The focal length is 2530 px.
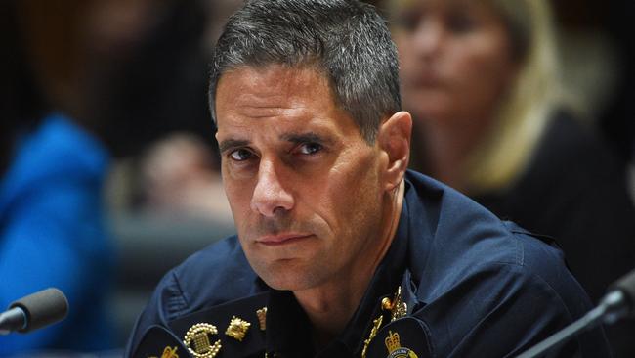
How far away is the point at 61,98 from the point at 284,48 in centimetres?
728

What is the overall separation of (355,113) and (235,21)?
1.06ft

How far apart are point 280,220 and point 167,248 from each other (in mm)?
5842

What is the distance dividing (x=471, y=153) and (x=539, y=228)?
2.44 ft

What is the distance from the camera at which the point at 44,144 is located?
800 cm

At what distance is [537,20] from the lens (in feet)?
26.9

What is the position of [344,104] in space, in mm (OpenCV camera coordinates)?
(48, -135, 4551)

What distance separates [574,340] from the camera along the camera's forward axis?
4.44 m

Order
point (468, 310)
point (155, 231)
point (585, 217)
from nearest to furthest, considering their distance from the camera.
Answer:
point (468, 310), point (585, 217), point (155, 231)

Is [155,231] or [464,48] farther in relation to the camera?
[155,231]

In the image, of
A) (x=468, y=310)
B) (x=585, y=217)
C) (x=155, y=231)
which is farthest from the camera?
(x=155, y=231)

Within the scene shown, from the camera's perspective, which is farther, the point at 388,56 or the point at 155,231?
the point at 155,231

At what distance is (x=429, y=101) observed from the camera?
8461 mm

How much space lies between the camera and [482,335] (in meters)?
4.41

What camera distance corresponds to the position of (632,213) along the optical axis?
7.64m

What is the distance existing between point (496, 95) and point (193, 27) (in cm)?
428

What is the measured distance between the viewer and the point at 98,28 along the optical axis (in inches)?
520

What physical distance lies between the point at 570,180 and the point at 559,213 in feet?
0.61

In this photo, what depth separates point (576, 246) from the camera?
753cm

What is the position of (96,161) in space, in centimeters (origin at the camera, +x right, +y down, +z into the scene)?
(-72, -6, 819)

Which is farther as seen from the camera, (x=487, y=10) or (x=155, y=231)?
(x=155, y=231)

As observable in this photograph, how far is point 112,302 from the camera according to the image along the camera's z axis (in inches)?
396

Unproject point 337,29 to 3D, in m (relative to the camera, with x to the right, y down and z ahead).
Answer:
(0.04, -0.27, 4.63)
